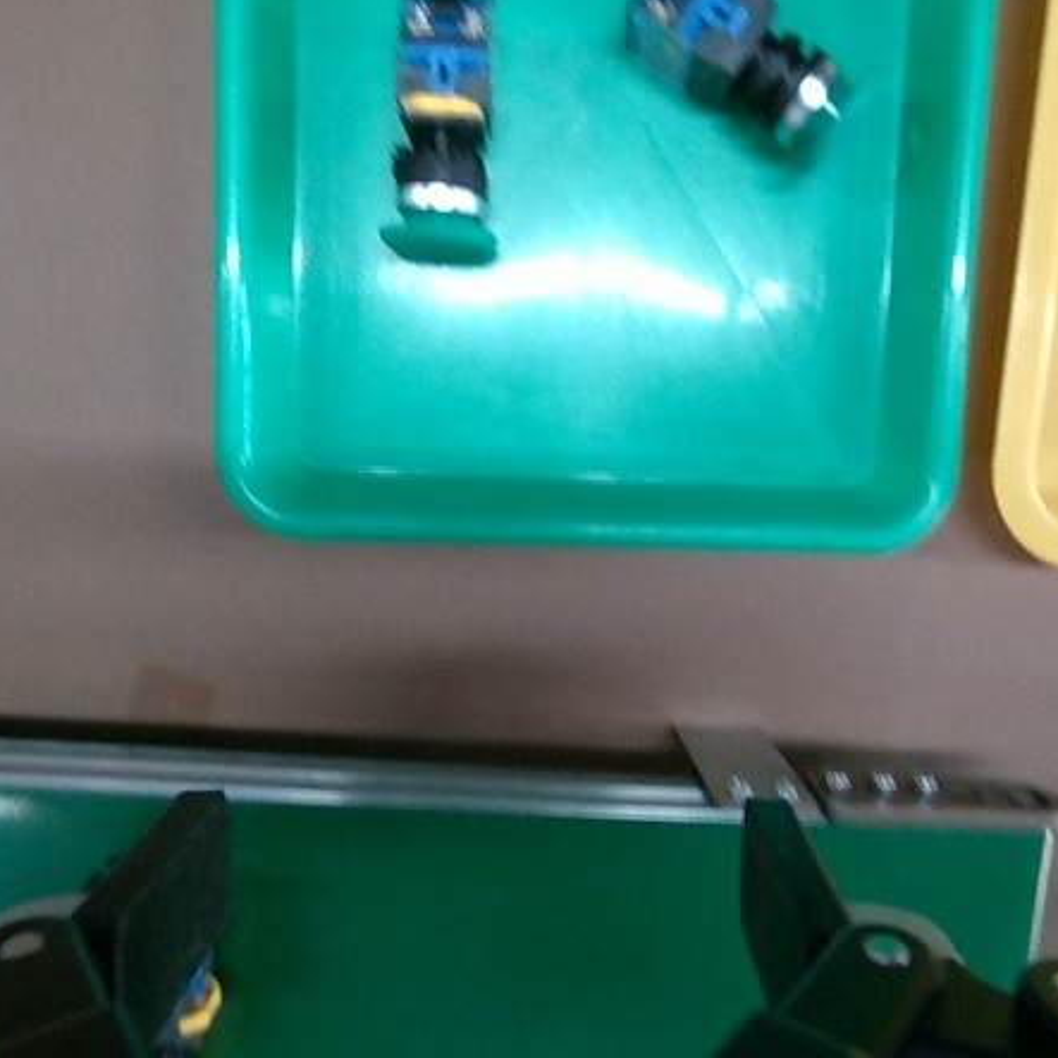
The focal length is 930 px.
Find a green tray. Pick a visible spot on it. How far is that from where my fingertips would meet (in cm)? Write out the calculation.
Where the fingertips would meet: pixel (494, 825), depth ~ 16.4 cm
Green tray: pixel (263, 271), depth ~ 30.8 cm
Ahead = object depth - fingertip depth = 30.8 - 16.4 = 14.4 cm
Right of the fingertips ~ -8.7 cm
Down from the fingertips ~ -13.3 cm
Straight-line distance = sqrt(ahead**2 + right**2 + down**2) = sqrt(14.4**2 + (-8.7)**2 + (-13.3)**2) = 21.4 cm
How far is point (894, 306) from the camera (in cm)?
33.0
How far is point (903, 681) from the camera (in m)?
0.349
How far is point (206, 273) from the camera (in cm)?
32.1
